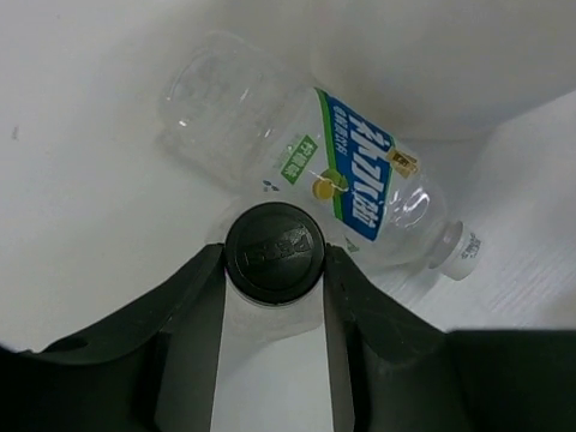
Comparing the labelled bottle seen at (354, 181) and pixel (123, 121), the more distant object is pixel (123, 121).
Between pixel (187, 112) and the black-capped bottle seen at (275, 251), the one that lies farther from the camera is pixel (187, 112).
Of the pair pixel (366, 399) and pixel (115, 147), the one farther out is pixel (115, 147).
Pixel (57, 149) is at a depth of 28.9 centimeters.
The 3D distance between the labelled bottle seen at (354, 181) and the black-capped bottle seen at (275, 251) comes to 11.2 centimeters.
